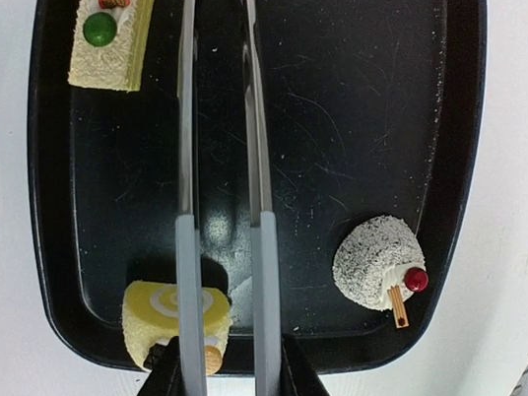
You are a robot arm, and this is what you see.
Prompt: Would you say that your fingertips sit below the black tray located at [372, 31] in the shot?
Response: Yes.

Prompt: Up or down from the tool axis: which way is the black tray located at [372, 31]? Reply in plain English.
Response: For pointing at the black tray located at [372, 31], the required vertical shift in the end effector's frame is up.

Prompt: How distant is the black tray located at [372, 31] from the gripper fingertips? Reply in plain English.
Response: The gap between the jaw tips and the black tray located at [372, 31] is about 17.1 centimeters.

